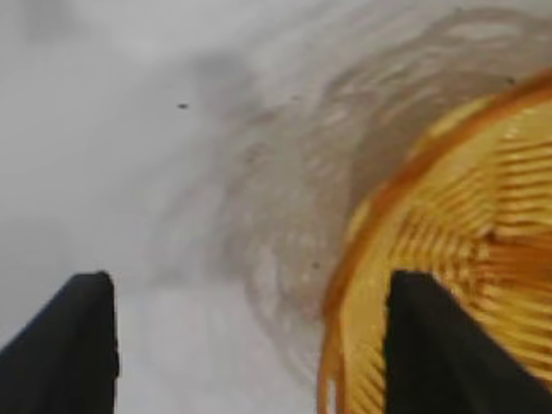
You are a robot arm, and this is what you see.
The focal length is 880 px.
Query: Estimate the extra distance from the camera to the spot at column 271, row 242 compared with the spot at column 2, row 34. No need to be exact. Reply in plain English.
Result: Depth-wise, the spot at column 271, row 242 exceeds the spot at column 2, row 34 by 0.03 m.
Query: How far is the spot at column 314, row 189 from the spot at column 152, row 77? No need to be exact. Reply in plain English.
Result: The straight-line distance between the spot at column 314, row 189 and the spot at column 152, row 77 is 0.05 m.
Query: Say the depth of the spot at column 152, row 77. No need to be exact. Reply in plain English.
Result: The estimated depth of the spot at column 152, row 77 from the camera is 0.20 m.
Query: Find the depth of the spot at column 212, row 80. No need to be exact. Reply in plain English.
Result: The distance from the camera to the spot at column 212, row 80 is 0.20 m.
Query: Give me the depth of the spot at column 367, row 72. No need to be exact. Reply in plain English.
Result: The camera is separated from the spot at column 367, row 72 by 0.21 m.
